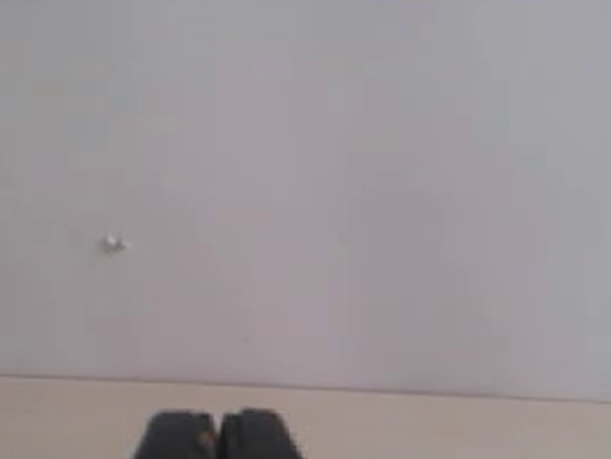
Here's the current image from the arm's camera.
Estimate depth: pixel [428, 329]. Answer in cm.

72.1

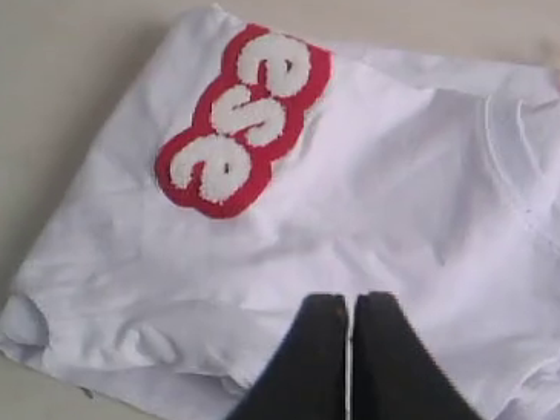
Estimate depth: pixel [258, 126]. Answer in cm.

41.8

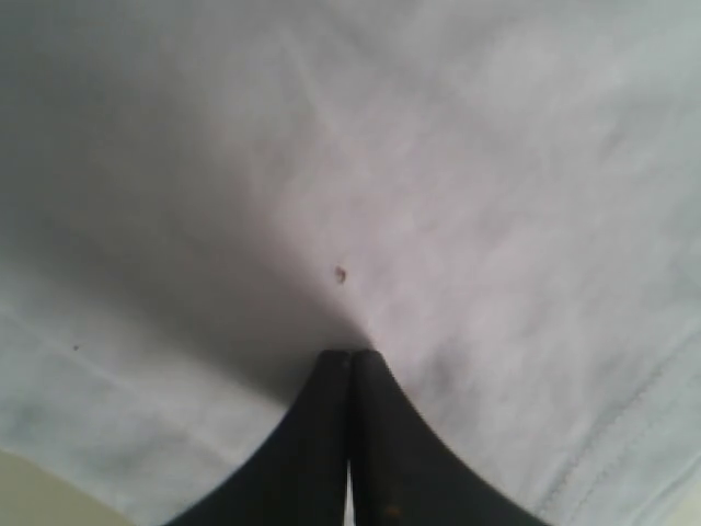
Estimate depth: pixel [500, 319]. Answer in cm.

12.2

